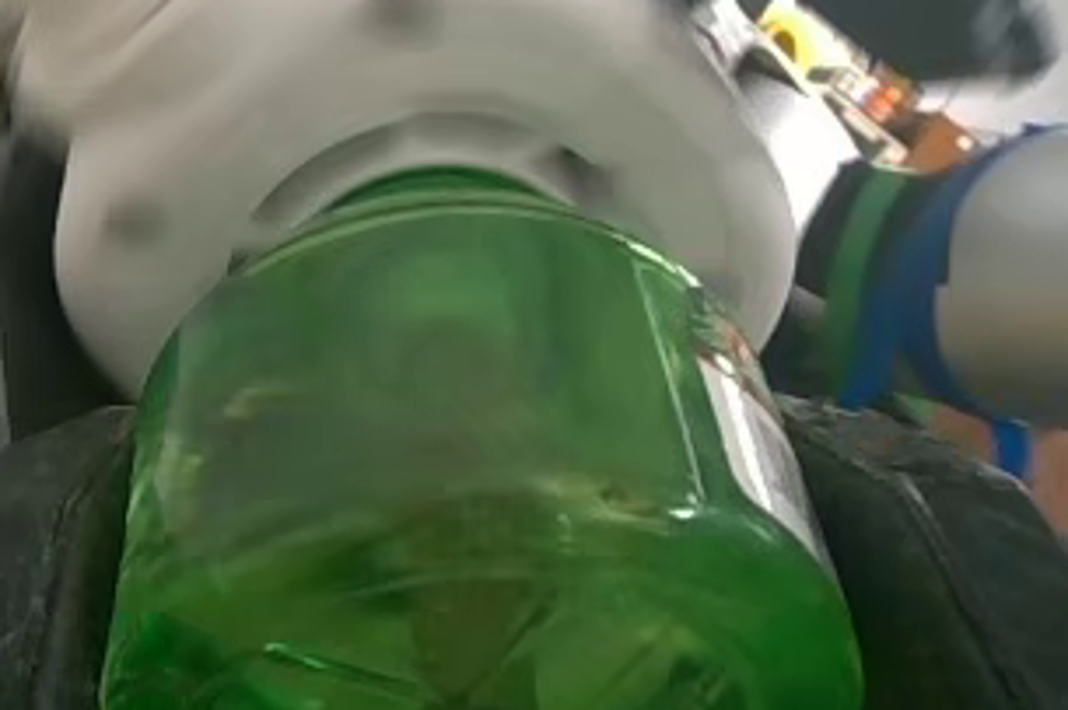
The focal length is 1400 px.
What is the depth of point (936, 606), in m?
0.070
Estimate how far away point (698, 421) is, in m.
0.076
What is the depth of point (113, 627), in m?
0.076
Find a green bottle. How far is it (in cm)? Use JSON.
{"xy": [474, 578], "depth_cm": 7.2}
